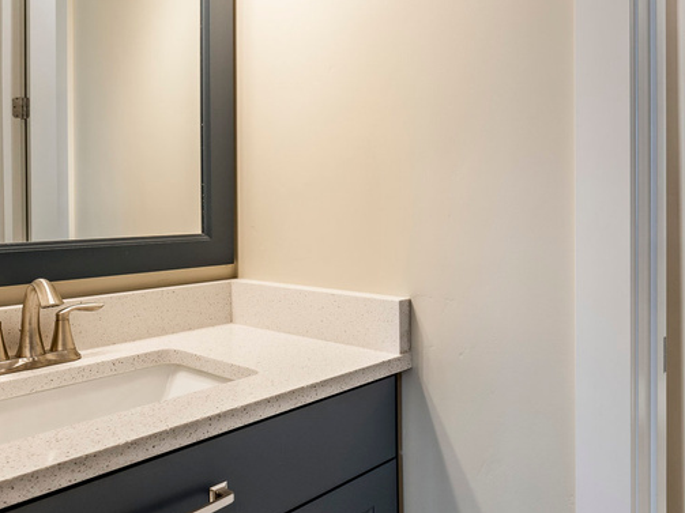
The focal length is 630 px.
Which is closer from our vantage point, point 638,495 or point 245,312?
point 638,495

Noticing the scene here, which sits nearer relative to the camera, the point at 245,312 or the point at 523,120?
the point at 523,120

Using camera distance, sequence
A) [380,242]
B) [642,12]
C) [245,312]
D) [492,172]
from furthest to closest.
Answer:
[245,312]
[380,242]
[492,172]
[642,12]

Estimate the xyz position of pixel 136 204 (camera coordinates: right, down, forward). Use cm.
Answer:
(-42, -12, 144)

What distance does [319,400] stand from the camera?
1077 millimetres

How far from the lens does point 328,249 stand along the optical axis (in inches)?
53.8

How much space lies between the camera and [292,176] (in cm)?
144

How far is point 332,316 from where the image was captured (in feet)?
4.36

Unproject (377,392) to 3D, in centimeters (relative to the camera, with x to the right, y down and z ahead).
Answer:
(7, 25, 119)

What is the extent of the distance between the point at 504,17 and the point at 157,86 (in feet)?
2.61

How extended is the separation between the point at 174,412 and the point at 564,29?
82cm

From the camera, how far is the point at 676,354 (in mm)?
1338

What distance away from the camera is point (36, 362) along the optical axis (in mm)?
1245

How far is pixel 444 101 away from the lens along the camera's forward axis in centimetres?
112

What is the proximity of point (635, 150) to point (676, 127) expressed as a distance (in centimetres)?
49

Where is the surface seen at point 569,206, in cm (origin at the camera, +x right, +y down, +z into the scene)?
(37, -8, 98)

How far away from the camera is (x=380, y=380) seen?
119 centimetres

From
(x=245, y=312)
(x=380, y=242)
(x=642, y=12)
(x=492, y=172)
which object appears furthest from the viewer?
(x=245, y=312)

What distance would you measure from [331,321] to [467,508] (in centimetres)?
44

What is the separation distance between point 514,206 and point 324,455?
52 cm

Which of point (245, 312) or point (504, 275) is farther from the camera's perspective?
point (245, 312)

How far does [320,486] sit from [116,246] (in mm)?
668

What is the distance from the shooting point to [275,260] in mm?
1498
